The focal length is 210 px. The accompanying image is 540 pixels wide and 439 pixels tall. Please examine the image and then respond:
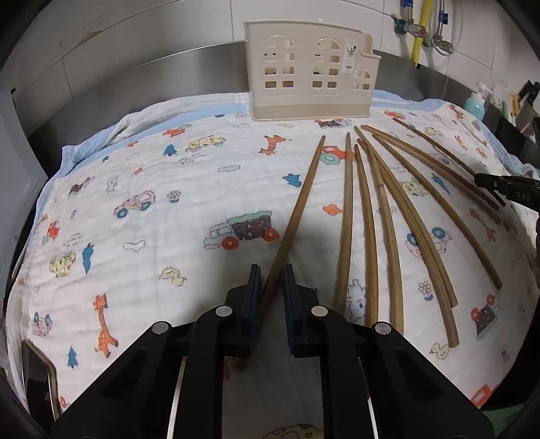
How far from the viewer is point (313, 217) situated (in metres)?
0.157

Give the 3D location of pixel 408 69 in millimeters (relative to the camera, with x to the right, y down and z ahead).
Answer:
(346, -377, 335)

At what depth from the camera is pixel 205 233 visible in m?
0.149

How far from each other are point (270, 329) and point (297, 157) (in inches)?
6.35

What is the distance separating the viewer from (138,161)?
217 millimetres

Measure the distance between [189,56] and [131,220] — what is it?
0.896 feet

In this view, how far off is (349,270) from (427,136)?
0.292 meters

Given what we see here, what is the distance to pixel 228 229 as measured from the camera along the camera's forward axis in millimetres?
151

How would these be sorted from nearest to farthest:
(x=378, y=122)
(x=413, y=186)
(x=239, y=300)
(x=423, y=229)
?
(x=239, y=300) → (x=423, y=229) → (x=413, y=186) → (x=378, y=122)

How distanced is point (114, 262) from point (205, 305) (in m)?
0.091

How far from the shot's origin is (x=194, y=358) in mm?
51

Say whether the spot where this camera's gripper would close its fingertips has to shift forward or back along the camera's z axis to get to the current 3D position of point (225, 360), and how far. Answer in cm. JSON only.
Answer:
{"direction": "back", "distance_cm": 3.7}

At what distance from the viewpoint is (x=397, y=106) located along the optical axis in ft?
1.110

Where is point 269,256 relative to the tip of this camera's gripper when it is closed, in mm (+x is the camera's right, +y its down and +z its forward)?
(-1, -10, 6)

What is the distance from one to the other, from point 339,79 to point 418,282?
0.258 m

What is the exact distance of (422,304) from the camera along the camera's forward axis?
4.22 inches

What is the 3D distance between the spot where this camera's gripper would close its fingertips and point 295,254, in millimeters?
21

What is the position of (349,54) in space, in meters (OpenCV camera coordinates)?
(0.101, -0.215, 0.195)

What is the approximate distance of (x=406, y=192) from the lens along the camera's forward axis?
0.173m

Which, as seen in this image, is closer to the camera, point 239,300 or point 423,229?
point 239,300

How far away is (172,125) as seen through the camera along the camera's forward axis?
27.3 centimetres

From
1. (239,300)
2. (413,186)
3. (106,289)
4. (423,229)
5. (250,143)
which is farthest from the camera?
(250,143)

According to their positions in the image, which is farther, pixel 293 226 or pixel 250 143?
pixel 250 143

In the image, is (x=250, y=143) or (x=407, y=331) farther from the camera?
(x=250, y=143)

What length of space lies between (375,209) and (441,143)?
9.86 inches

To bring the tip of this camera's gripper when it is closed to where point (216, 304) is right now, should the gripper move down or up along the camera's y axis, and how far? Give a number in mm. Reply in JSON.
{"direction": "down", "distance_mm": 18}

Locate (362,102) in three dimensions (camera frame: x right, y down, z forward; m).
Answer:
(0.138, -0.178, 0.262)
